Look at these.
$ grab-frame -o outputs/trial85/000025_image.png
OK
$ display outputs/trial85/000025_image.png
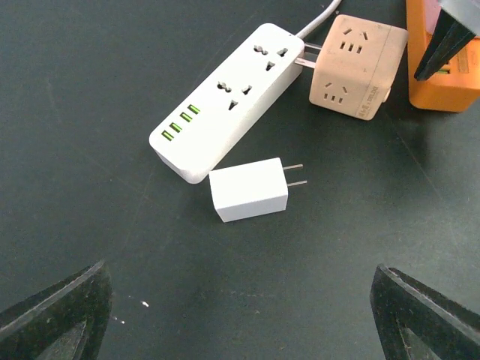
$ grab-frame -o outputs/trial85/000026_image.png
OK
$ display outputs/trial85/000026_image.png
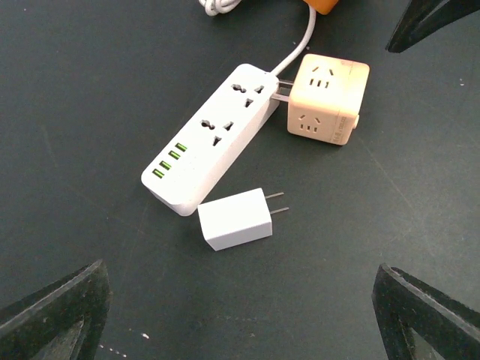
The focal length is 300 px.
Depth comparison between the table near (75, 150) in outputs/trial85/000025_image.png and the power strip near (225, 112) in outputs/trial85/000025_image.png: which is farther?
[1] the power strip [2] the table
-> 2
